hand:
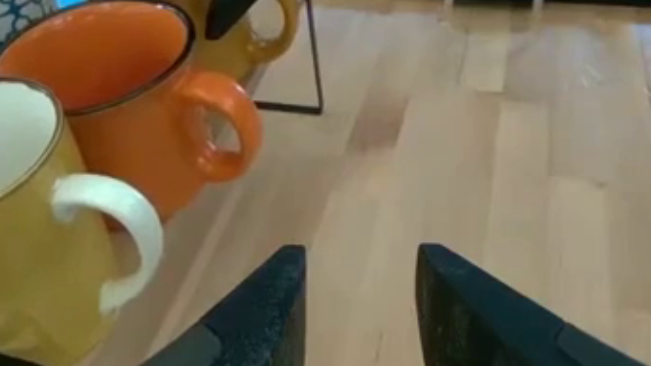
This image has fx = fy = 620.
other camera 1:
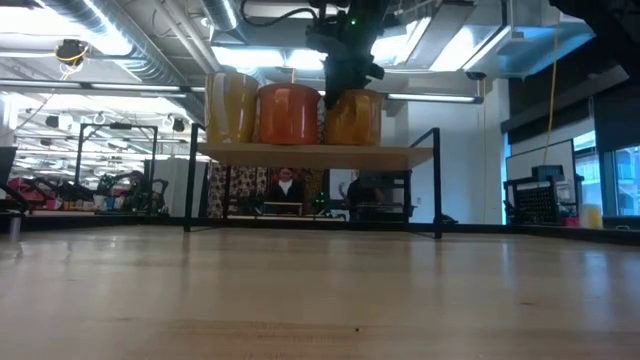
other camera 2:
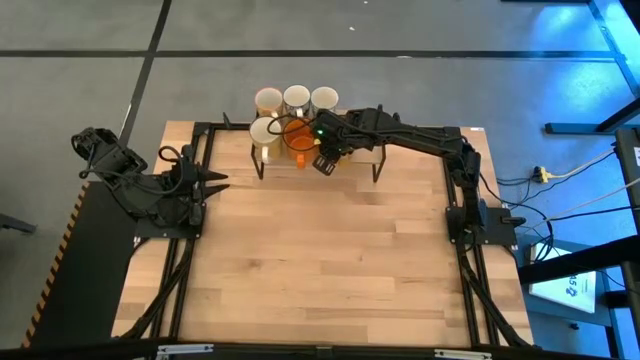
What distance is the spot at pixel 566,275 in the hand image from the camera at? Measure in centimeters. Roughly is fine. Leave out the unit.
48
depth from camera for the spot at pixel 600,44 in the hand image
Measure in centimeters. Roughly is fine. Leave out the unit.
69
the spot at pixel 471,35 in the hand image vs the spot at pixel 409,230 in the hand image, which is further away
spot at pixel 471,35 in the hand image
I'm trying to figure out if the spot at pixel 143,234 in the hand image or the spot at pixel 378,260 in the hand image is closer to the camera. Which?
spot at pixel 143,234 in the hand image
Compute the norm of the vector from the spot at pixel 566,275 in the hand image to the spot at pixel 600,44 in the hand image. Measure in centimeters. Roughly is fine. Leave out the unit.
33
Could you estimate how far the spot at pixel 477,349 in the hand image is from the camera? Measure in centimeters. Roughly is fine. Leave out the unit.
8
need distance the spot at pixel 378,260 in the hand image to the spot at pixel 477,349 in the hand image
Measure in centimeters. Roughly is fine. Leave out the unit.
43
